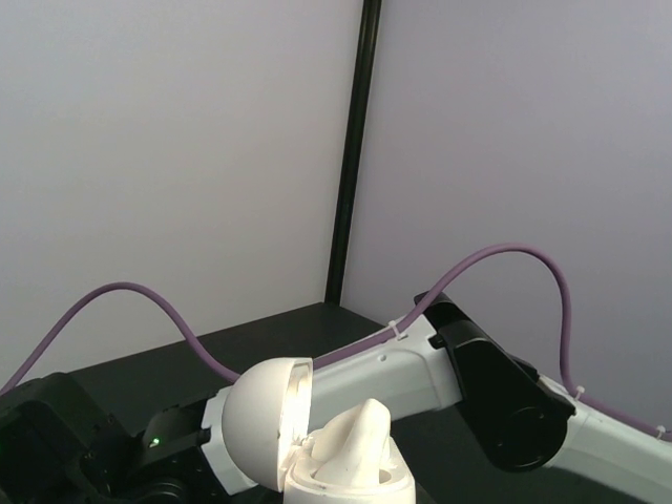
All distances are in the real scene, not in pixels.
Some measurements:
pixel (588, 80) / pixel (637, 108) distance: 89mm
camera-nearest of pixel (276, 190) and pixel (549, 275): Pixel (549, 275)
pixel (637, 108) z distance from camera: 690mm
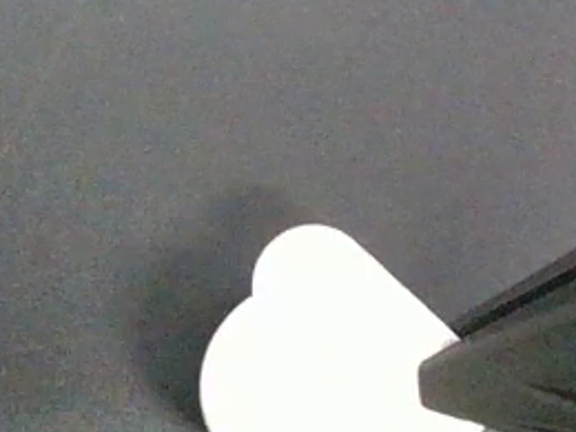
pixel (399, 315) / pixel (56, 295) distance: 70mm
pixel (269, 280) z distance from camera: 196mm
